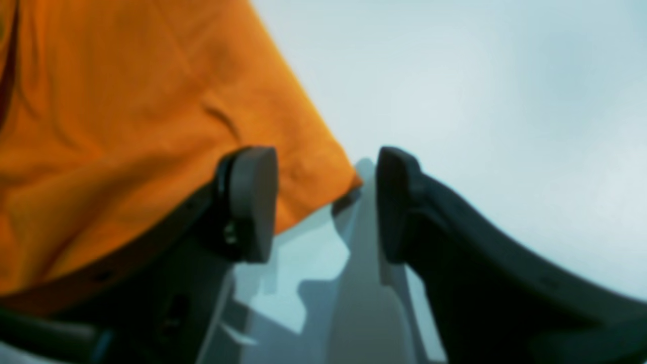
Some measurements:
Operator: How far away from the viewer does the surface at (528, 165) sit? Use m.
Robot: 0.109
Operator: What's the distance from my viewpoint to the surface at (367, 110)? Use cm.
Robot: 12.8
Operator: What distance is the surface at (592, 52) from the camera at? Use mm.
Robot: 110
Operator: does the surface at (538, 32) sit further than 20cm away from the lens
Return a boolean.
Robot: False
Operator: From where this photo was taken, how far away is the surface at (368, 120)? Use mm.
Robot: 127
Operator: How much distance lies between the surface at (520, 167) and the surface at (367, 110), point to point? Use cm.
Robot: 6.7
